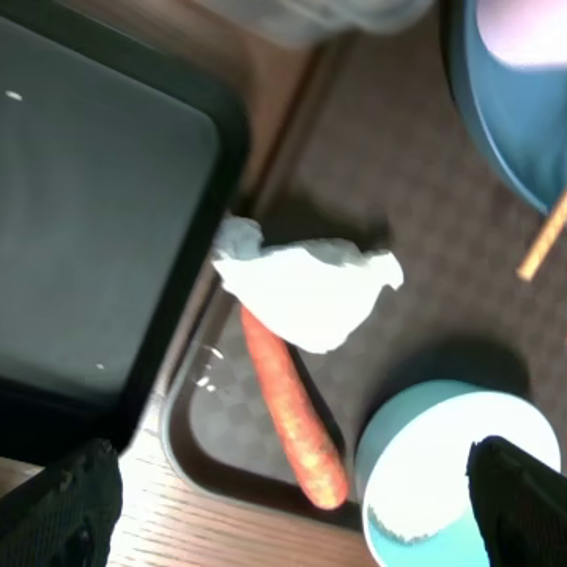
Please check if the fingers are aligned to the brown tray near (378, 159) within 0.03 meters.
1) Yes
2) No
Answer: 2
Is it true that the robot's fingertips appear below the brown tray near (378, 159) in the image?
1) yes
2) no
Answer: 1
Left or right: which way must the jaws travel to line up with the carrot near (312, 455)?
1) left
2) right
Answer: 2
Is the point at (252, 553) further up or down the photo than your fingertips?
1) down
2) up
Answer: 1
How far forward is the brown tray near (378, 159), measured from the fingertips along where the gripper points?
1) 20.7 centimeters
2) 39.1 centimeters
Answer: 1
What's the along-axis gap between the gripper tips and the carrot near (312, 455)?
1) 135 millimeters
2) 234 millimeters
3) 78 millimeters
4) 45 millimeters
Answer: 1
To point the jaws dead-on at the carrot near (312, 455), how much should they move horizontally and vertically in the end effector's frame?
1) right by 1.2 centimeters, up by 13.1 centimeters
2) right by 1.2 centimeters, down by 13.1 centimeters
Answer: 2
